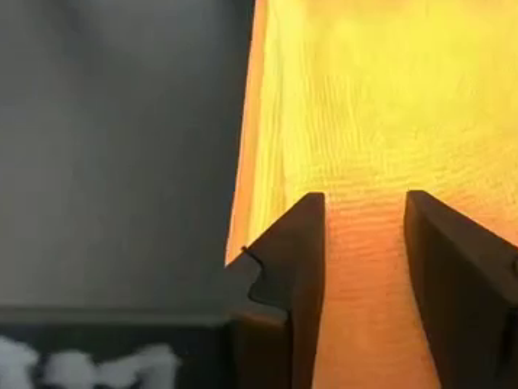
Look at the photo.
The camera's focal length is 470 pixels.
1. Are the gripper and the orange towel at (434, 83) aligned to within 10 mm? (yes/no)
no
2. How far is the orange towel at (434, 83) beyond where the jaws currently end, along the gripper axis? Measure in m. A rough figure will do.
0.05
